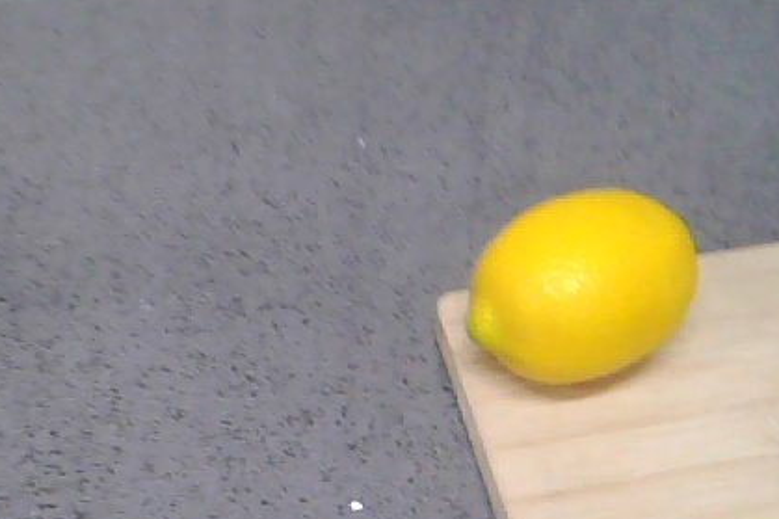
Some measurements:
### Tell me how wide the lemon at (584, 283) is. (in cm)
About 7.6 centimeters.

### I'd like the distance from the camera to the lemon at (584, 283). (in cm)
Looks like 29.7 centimeters.

